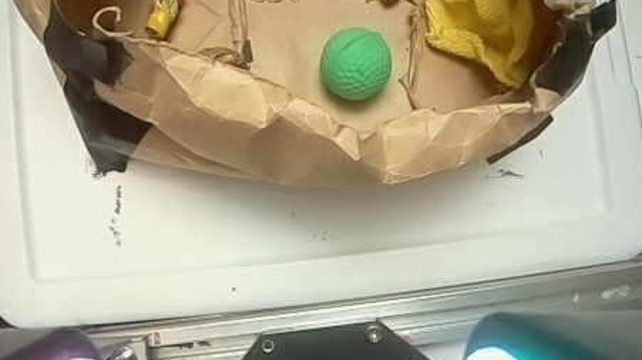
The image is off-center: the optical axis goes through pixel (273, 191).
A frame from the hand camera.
Operator: x, y, z in mm of the green ball relative to the camera (x right, y down, z forward)?
Robot: (45, -75, 258)
